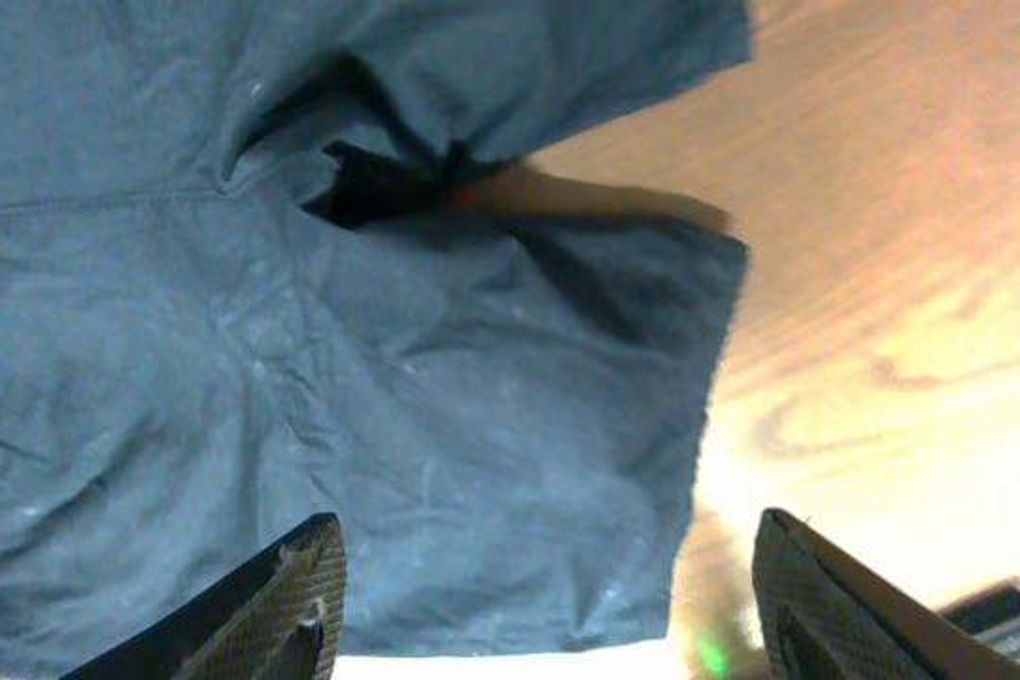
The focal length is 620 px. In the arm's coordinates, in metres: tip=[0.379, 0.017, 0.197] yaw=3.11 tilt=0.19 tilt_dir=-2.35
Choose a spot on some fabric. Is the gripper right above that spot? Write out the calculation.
Fabric: pixel (263, 348)
Where the gripper would land: (494, 297)
Gap right in the image ~ -0.110 m
Gap up in the image ~ -0.029 m
Image right, in the arm's axes = (cos(yaw), sin(yaw)) = (cos(3.11), sin(3.11)) = (-1.000, 0.032)
Image up, in the arm's axes = (-sin(yaw), cos(yaw)) = (-0.032, -1.000)
Move = gap right * image right + gap up * image up = -0.110 * (-1.000, 0.032) + (-0.029) * (-0.032, -1.000) = (0.111, 0.025) m
Goal = tip + move = (0.379, 0.017) + (0.111, 0.025) = (0.490, 0.042) m
Distance to move = sqrt(0.111**2 + 0.025**2) = 0.114 m
Lined up (within 0.02 m)? 0.114 >= 0.02, so no
